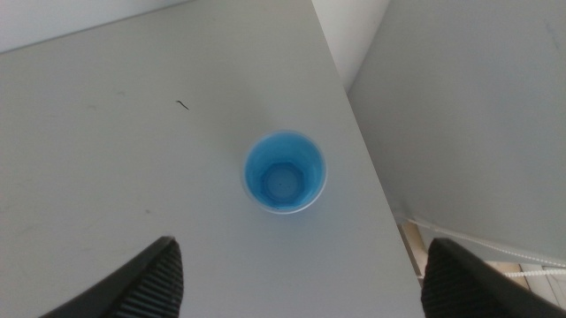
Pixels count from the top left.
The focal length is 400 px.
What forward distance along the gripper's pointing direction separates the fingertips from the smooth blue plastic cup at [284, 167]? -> 28.5 cm
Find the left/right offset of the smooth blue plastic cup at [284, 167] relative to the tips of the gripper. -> left 0.6 cm
